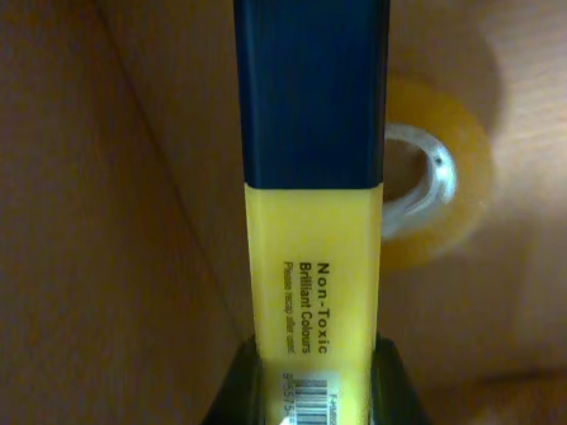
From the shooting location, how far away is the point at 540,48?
109 millimetres

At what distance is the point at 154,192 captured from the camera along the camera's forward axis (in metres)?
0.13

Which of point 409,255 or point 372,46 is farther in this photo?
point 409,255

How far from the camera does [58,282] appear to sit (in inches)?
3.42

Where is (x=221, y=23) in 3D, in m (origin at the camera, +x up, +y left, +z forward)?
(0.054, 0.018, 0.119)

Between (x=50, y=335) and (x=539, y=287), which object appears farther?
(x=539, y=287)

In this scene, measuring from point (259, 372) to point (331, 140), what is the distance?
45 millimetres

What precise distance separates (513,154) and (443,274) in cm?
4.8

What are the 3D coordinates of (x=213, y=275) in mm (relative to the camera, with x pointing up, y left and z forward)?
(-23, 25, 155)

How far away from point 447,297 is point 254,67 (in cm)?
11.9

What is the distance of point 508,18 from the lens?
0.11 m

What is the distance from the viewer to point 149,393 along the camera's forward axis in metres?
0.11

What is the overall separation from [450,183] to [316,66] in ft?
0.27

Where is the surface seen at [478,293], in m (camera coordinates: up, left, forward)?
(-0.030, -0.071, 0.144)

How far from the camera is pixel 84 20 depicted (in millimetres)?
115

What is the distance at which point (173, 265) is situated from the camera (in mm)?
133

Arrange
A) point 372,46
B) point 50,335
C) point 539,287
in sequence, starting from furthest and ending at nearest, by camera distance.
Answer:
point 539,287, point 50,335, point 372,46

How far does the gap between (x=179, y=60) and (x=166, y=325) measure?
0.256 feet

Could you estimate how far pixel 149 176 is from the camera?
13.0 cm

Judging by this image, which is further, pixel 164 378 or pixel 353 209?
pixel 164 378

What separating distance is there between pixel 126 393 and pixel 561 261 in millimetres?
139

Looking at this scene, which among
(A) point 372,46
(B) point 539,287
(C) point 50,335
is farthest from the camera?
(B) point 539,287

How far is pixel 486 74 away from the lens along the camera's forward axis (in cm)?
11.3
